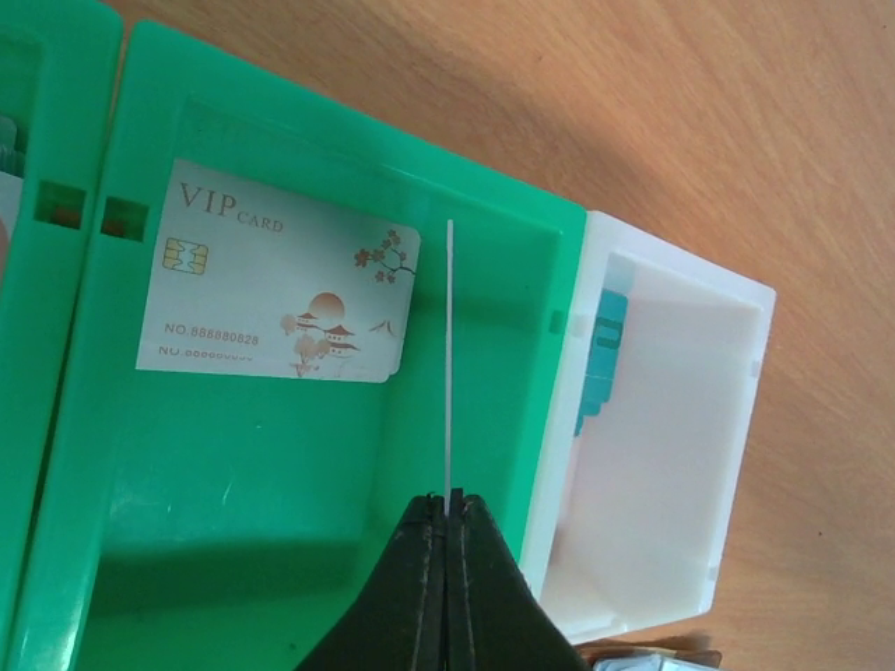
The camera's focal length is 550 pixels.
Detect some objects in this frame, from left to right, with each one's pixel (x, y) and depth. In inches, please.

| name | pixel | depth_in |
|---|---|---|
| teal plastic object | [59, 60] | 3.5 |
| teal plastic object | [186, 522] | 7.2 |
| teal plastic object | [606, 341] | 10.5 |
| white plastic bin | [627, 527] | 10.2 |

